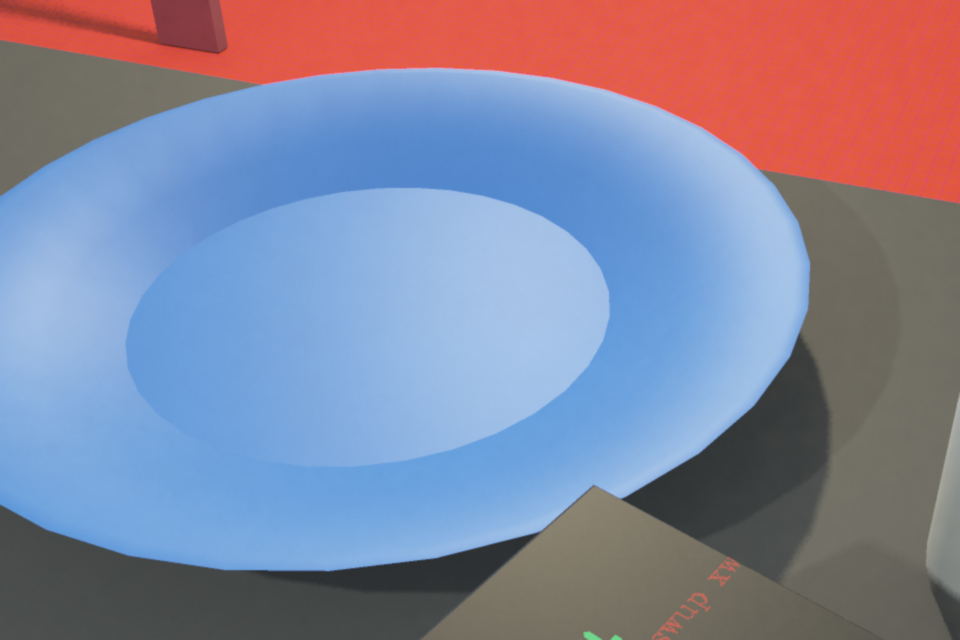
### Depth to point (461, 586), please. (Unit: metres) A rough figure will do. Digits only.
0.21

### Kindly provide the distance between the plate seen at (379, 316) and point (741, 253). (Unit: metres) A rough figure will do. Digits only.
0.08

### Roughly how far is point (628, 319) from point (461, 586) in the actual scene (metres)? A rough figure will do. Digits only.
0.08

